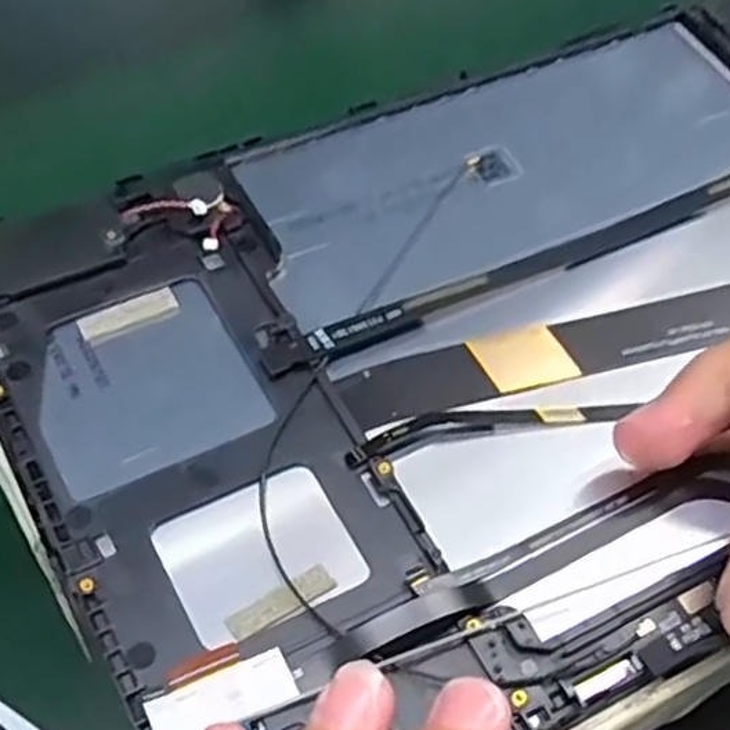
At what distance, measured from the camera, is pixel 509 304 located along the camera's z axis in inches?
7.69

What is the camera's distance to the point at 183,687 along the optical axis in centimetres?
13.8

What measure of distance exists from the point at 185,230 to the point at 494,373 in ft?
0.24

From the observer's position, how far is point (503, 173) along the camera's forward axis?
8.60 inches

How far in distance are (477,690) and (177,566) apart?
0.06m

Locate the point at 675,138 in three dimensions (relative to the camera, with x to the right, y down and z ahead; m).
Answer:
(0.076, -0.053, 0.230)

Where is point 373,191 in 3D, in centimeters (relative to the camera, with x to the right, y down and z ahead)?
(0.2, -3.8, 21.5)

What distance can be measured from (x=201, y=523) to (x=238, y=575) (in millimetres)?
13

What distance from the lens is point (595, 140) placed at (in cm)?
22.9

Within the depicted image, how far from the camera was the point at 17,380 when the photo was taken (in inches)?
6.98

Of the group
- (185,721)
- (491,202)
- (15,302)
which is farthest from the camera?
(491,202)

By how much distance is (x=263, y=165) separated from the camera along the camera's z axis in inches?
8.47

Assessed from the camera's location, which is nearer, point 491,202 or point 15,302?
point 15,302

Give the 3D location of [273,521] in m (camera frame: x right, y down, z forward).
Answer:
(-0.017, 0.029, 0.159)

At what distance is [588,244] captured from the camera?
0.21 meters

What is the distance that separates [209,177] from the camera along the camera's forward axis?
210 millimetres

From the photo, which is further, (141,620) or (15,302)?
(15,302)

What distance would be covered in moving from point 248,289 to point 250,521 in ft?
0.18

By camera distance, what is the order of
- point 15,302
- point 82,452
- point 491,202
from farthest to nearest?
1. point 491,202
2. point 15,302
3. point 82,452

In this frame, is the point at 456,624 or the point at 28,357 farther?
the point at 28,357

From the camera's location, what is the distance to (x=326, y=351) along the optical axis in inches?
7.14

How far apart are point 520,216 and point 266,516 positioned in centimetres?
9.5
